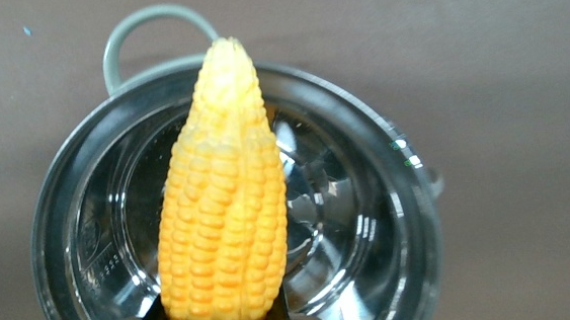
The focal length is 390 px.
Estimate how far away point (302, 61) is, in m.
0.326
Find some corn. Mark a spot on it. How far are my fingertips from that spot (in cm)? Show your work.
Where the fingertips would meet: pixel (223, 295), depth ≈ 16.4 cm
Corn: pixel (221, 254), depth ≈ 11.7 cm
Forward = object depth - fingertip depth = 11.7 - 16.4 = -4.7 cm
Right of the fingertips ≈ 0.2 cm
Down from the fingertips ≈ -2.9 cm
Straight-line distance = √(forward² + right² + down²) = √((-4.7)² + 0.2² + (-2.9)²) = 5.5 cm
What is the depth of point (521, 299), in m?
0.354
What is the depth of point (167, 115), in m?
0.240
